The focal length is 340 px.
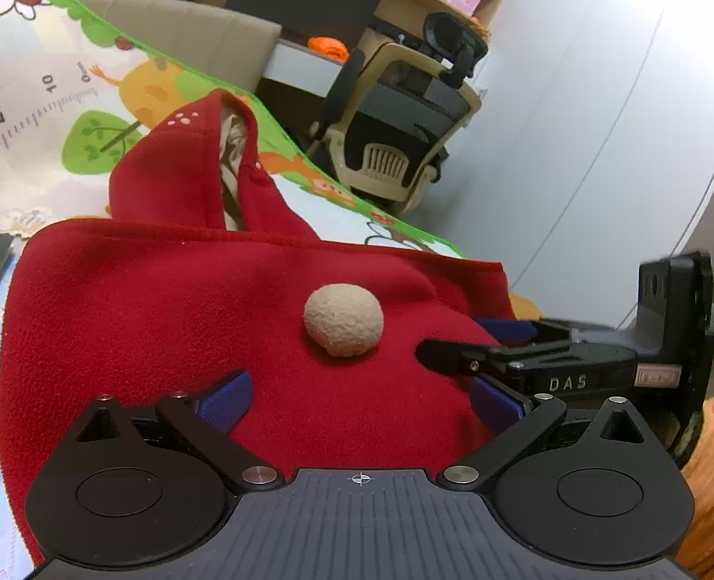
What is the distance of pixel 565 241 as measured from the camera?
866 mm

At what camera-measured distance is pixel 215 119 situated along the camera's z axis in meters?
0.256

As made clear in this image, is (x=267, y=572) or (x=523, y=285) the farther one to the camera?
(x=523, y=285)

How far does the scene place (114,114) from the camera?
14.22 inches

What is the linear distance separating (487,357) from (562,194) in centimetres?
97.8

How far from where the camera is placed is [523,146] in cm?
106.6

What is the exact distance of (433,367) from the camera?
18.0 cm

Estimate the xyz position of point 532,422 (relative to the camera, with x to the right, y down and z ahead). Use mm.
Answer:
(47, 35, 77)

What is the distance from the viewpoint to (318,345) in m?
0.166

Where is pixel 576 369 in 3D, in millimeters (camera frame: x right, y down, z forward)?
(103, 37, 134)

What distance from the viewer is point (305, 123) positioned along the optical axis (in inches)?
50.71

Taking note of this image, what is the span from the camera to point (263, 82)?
115.5cm

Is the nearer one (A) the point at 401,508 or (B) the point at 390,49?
(A) the point at 401,508

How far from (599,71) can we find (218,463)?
1315 mm

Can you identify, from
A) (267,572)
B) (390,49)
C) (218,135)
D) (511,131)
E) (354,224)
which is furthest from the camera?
(511,131)

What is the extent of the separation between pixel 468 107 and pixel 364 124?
1.257ft

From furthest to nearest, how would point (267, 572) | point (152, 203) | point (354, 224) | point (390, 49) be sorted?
1. point (390, 49)
2. point (354, 224)
3. point (152, 203)
4. point (267, 572)

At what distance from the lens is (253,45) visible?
38.48 inches

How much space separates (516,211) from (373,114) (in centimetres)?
58.1

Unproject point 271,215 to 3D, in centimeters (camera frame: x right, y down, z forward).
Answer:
(-8.0, -6.9, 30.9)

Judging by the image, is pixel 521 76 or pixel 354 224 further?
pixel 521 76

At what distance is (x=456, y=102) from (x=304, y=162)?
661mm

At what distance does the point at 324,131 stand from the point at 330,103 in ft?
0.354
